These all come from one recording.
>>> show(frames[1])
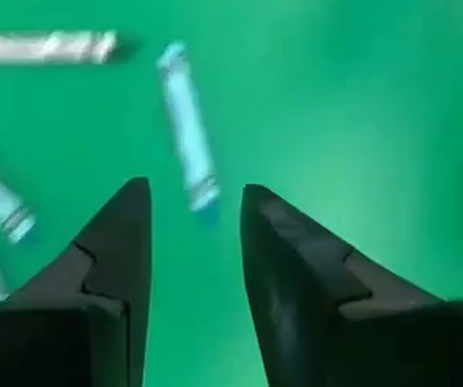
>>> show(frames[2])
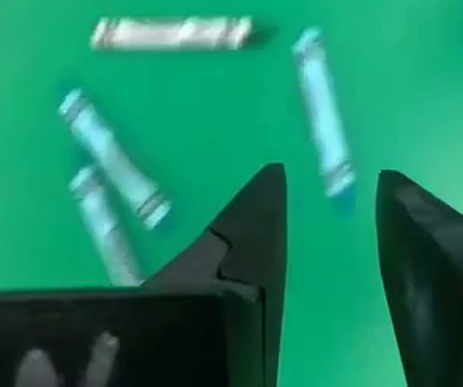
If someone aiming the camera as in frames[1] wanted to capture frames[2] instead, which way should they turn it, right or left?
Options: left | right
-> left
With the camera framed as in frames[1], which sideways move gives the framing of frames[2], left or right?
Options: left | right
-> left
